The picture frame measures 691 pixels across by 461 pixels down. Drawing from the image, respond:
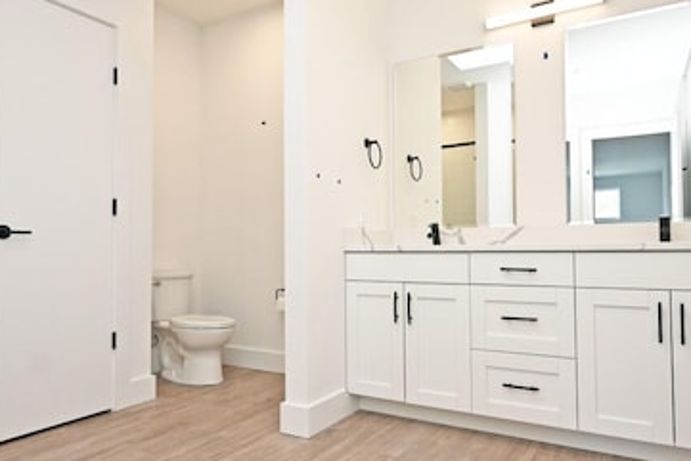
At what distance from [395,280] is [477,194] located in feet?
2.54

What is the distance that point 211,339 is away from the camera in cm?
332

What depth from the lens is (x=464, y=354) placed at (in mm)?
2426

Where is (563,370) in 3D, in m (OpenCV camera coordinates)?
(0.91, 0.59, 2.19)

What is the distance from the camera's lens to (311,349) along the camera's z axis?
249 cm

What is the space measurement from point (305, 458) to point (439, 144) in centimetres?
190

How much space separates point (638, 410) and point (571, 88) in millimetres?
1612

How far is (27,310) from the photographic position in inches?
97.7

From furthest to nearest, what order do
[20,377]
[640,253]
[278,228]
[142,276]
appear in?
[278,228], [142,276], [20,377], [640,253]

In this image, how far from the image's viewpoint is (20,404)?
243 cm

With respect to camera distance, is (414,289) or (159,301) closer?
(414,289)

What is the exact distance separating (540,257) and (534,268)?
0.06 meters

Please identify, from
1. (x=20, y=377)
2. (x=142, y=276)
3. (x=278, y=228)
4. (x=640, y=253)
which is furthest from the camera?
(x=278, y=228)

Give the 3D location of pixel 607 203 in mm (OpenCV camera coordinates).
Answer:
(1315, -132, 2631)

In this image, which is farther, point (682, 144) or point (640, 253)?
point (682, 144)

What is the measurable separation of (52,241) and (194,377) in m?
1.26

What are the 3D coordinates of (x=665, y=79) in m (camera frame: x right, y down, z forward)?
(1.58, -0.74, 2.60)

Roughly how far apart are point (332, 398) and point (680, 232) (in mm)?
1825

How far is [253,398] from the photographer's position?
3.04 m

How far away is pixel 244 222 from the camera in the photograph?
3.97 meters

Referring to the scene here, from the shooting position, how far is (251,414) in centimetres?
275

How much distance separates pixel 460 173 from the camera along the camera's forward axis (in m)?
3.06

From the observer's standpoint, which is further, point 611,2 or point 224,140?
point 224,140
